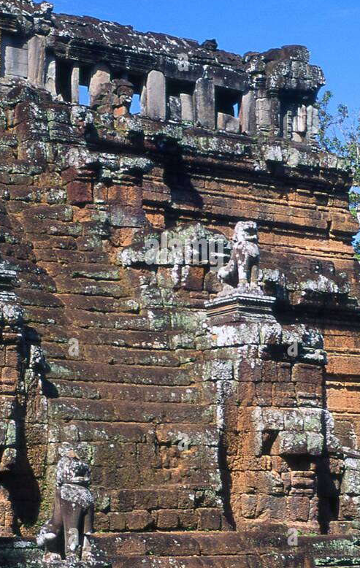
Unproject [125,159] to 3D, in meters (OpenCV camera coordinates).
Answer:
(-0.80, -1.83, 20.83)

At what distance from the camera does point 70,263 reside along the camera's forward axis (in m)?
18.6

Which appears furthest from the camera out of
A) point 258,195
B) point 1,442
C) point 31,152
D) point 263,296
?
point 258,195

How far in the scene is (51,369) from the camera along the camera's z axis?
16206 mm

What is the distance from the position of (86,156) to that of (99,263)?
219 centimetres

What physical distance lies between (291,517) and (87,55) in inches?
538

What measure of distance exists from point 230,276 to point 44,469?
3.87 m

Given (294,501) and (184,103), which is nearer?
(294,501)

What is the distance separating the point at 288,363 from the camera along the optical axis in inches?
664

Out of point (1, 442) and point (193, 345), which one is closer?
point (1, 442)

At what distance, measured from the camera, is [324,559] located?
50.5 feet

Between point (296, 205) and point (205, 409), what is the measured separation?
10.4 m

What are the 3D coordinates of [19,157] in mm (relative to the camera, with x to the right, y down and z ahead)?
(-2350, -1853, 20746)

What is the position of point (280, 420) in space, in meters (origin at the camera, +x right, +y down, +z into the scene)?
(1.16, 1.58, 16.43)

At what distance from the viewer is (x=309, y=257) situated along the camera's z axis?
84.2 feet

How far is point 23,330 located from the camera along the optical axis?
15723 millimetres

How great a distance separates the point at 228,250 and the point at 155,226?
1902 mm

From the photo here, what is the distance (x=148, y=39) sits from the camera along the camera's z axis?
2872cm

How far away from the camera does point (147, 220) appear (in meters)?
20.8

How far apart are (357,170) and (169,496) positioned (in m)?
24.5

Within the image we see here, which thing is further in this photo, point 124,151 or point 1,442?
point 124,151

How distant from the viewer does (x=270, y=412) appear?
1646 centimetres

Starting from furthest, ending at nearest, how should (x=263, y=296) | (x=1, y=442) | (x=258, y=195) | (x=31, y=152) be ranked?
(x=258, y=195)
(x=31, y=152)
(x=263, y=296)
(x=1, y=442)
